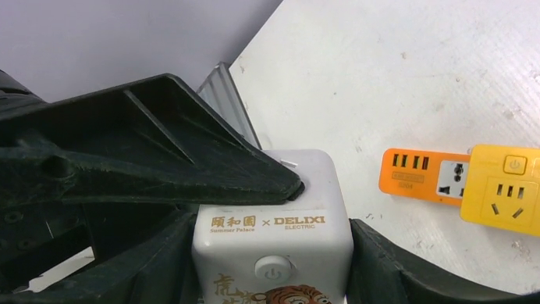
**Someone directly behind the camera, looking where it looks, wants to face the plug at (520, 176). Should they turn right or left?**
right

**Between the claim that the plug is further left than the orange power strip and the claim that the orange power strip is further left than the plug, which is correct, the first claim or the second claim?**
the second claim

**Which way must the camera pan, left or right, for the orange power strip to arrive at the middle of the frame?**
right

